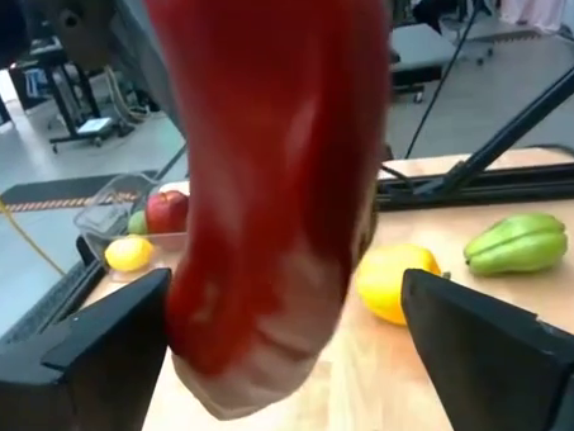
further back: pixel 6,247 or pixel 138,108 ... Pixel 138,108
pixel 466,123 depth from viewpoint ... 3.1 meters
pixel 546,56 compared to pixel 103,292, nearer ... Pixel 103,292
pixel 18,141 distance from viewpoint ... 4.8 meters
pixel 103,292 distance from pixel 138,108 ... 4.5 meters
